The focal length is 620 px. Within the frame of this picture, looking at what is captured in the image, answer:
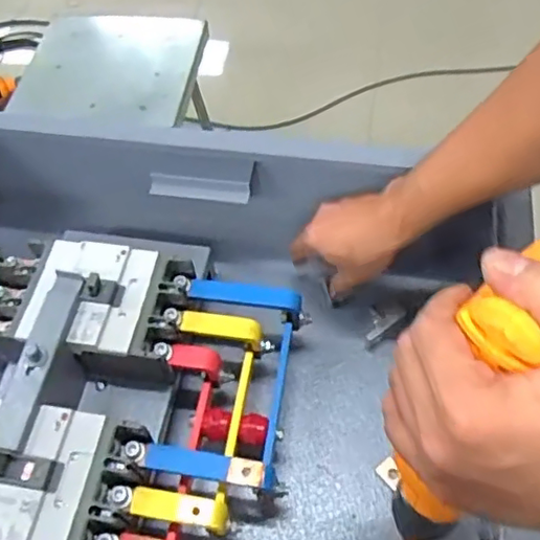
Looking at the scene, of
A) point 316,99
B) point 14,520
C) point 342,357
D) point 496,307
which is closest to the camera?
point 496,307

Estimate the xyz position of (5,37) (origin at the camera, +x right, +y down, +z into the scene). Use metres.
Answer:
(-0.835, -0.735, 1.925)

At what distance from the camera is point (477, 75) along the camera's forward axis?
1.688m

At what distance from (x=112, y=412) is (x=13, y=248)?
0.281 meters

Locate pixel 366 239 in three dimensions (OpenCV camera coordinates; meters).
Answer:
(0.081, -0.026, 0.523)

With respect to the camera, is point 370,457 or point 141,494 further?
point 370,457

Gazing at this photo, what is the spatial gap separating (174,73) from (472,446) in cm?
115.3

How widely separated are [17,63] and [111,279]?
5.220ft

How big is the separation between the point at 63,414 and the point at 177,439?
13.8 cm

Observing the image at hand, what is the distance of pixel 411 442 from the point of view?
29.4 centimetres

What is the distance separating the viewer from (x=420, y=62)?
96.05 inches

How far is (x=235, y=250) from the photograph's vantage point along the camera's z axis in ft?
2.360

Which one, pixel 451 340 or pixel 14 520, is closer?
pixel 451 340

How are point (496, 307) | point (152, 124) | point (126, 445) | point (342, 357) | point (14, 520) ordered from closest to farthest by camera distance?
point (496, 307)
point (14, 520)
point (126, 445)
point (342, 357)
point (152, 124)

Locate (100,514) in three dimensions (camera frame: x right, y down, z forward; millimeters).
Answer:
(-124, 180, 458)

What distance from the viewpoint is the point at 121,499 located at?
481 mm

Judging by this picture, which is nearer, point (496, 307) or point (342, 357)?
point (496, 307)

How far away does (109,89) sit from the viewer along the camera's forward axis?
3.966 ft

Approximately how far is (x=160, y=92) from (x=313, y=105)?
1421mm

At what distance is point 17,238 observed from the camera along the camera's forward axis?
732 mm

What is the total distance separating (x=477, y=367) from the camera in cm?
24.8

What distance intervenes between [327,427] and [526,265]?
1.263 ft

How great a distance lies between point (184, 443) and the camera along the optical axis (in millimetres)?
592
